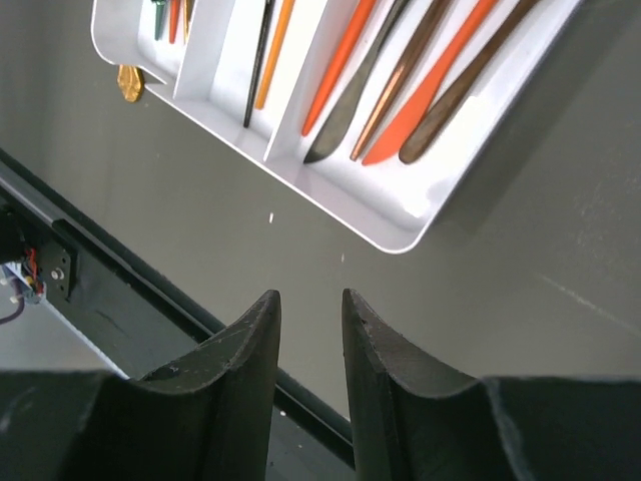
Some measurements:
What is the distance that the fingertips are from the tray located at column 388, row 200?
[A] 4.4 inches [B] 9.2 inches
A
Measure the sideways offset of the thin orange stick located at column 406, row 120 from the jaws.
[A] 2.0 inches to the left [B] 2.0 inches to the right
B
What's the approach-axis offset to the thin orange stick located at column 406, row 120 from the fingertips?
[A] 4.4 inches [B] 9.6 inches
A
